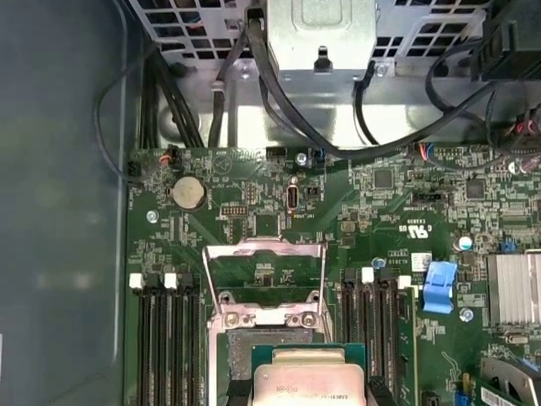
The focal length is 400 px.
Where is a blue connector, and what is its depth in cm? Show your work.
Pixel: (437, 287)
Opposite edges: (436, 312), (441, 261)
Size in the image = √((441 - 436)² + (312 - 261)²) = 51 px
Physical size ≈ 3.1 cm
Depth = focal length · physical size / size in the image = 400 · 3.1 / 51 = 24.3 cm
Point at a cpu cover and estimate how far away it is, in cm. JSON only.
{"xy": [265, 246], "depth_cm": 24.3}
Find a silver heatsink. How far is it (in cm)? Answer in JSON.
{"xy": [528, 287], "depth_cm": 23.3}
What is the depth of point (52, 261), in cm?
17.5
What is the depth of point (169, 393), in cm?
23.9
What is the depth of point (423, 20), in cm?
22.5
